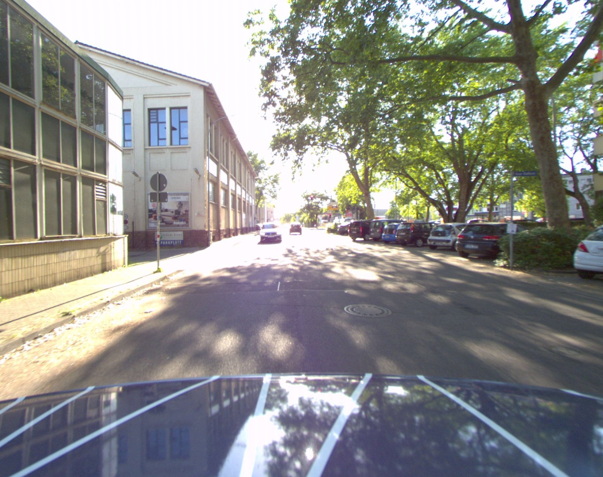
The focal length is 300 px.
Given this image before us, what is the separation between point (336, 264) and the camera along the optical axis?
13.0 metres

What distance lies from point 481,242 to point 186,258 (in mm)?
13215

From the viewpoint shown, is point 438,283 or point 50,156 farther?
point 438,283

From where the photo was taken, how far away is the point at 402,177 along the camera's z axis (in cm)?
4333

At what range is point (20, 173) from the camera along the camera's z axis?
5830 mm

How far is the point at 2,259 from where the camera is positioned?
5202 millimetres

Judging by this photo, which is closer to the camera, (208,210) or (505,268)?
(505,268)

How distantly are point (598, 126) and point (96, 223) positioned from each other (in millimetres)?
17548

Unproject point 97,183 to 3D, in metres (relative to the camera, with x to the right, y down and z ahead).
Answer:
(-6.27, -1.67, 8.31)

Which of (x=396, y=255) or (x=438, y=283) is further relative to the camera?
(x=396, y=255)

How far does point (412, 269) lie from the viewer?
12169 mm

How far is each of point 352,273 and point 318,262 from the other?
2.74 m

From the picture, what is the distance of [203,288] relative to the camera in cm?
792

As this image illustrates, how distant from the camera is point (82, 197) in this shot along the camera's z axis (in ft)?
25.2

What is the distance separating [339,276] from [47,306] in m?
7.97

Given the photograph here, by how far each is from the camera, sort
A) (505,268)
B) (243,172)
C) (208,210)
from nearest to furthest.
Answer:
(505,268)
(208,210)
(243,172)

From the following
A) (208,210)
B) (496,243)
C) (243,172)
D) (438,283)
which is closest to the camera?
(438,283)

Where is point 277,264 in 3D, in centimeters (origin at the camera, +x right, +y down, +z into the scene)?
(-110, 112, 1282)

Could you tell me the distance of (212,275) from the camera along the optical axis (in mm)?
10071

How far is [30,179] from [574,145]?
4602 cm

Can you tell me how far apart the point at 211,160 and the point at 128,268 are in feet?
45.1

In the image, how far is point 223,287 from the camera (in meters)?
7.98

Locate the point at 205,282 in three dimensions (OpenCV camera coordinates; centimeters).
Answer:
(-298, 133, 879)
